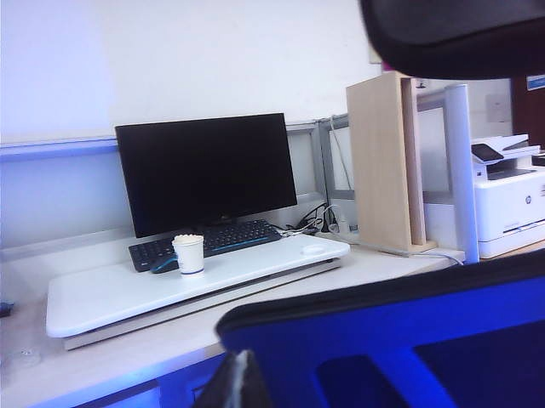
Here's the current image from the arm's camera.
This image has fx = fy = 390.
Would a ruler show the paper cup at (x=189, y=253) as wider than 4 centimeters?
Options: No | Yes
Yes
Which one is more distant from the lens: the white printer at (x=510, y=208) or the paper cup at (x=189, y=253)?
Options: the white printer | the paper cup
the white printer
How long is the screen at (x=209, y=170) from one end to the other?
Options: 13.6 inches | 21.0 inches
21.0 inches
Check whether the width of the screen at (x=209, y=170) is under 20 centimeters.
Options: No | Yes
No
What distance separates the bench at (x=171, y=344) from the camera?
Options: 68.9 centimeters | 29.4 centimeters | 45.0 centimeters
68.9 centimeters
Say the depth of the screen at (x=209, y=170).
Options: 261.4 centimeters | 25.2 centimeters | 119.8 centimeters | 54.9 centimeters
119.8 centimeters
